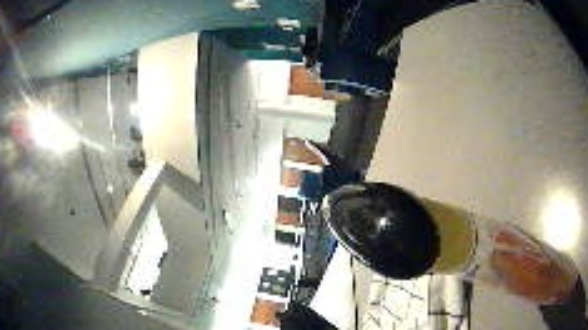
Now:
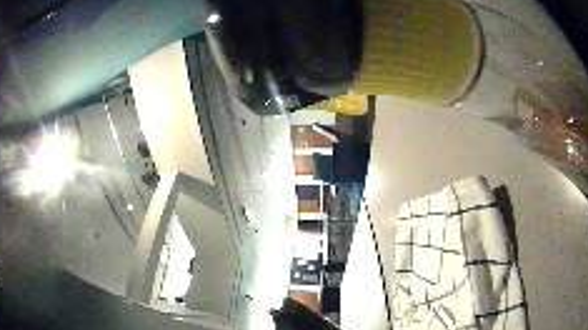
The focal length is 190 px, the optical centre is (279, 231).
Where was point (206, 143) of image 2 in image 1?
[199, 141]
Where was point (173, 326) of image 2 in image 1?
[140, 320]
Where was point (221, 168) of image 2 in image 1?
[209, 168]
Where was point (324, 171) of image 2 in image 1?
[309, 188]
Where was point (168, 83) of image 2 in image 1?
[174, 73]
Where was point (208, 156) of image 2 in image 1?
[199, 154]
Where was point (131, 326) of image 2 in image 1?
[95, 313]
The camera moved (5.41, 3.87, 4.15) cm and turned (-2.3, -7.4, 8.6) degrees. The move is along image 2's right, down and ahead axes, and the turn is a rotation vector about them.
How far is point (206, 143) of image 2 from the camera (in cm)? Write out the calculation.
In image 1: (199, 141)
Lens distortion: too large to triangulate
Estimated depth ≈ 335.9 cm
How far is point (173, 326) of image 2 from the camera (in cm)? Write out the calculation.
In image 1: (140, 320)
Lens distortion: too large to triangulate
Estimated depth ≈ 227.1 cm
